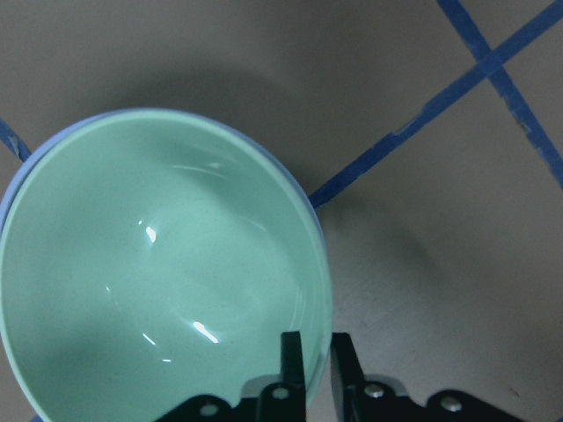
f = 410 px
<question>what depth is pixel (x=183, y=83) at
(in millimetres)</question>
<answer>about 232 millimetres</answer>
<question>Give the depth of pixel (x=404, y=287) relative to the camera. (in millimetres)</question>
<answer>about 261 millimetres</answer>
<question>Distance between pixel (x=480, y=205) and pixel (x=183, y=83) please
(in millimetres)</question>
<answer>about 190 millimetres</answer>
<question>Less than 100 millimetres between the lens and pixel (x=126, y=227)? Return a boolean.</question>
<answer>false</answer>
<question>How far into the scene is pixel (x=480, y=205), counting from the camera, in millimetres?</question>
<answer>about 247 millimetres</answer>
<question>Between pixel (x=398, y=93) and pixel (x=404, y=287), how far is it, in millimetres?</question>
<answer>about 119 millimetres</answer>
